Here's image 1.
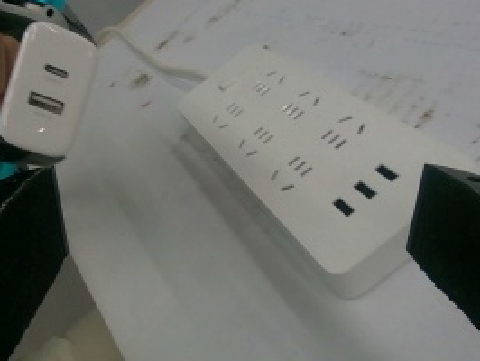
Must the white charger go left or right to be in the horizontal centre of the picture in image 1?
right

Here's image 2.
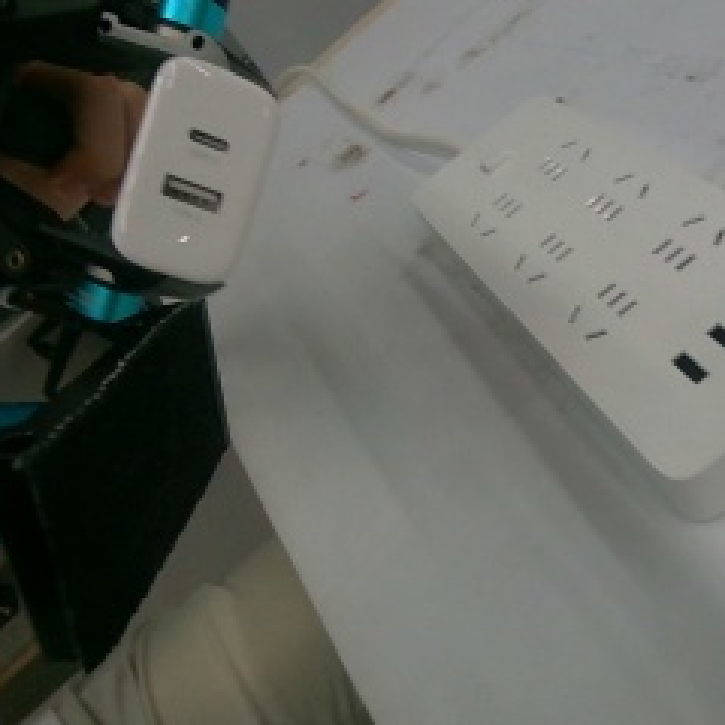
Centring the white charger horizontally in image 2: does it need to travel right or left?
right

